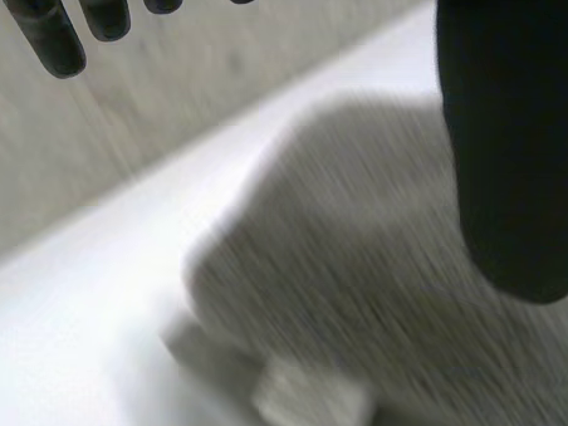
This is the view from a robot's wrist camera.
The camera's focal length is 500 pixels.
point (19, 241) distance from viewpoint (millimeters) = 595
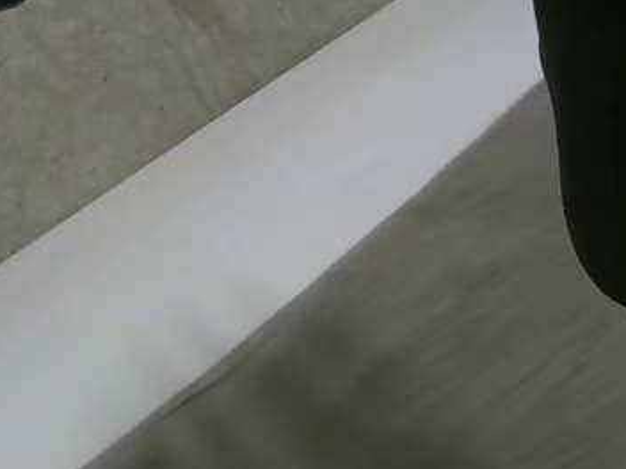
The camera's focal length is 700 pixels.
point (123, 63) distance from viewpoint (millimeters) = 618
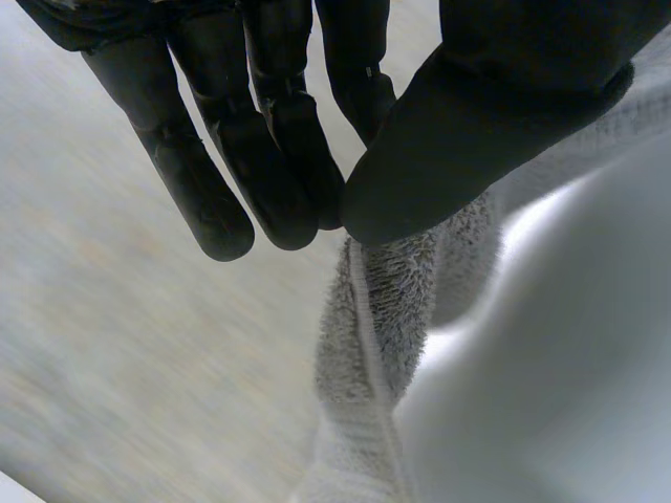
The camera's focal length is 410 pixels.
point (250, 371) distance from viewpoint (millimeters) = 586
